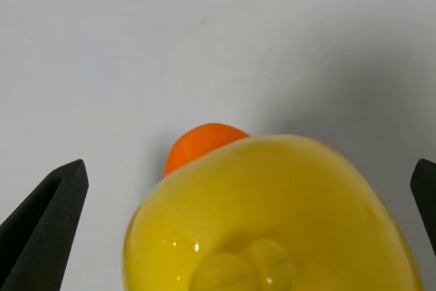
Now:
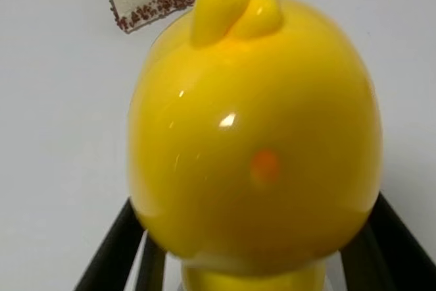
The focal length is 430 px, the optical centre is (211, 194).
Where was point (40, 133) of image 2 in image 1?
[77, 48]
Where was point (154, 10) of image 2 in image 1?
out of view
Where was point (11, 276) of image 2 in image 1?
hidden
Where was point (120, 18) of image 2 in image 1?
out of view
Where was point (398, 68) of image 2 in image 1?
out of view
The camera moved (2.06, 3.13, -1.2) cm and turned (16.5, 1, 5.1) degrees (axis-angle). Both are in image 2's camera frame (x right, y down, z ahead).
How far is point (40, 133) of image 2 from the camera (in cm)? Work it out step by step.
In image 1: (77, 48)
Lens distortion: small
With the camera's turn undone = (77, 48) rotated by (-16.5, -1, -5.1) degrees = (69, 189)
Disparity in y = 189 - 133 = 56 px
Pixels from centre = 189 - 194 = -5 px
Depth = (focal length * move down - pixels from centre * move ahead) / disparity = (430 * 3.13 - (-5) * (-1.2)) / 56 = (1345.9 - 6) / 56 = 1339.9 / 56 = 23.9 cm
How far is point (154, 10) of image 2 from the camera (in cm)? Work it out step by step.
In image 1: out of view, so can't triangulate
Estimated depth: about 27.3 cm
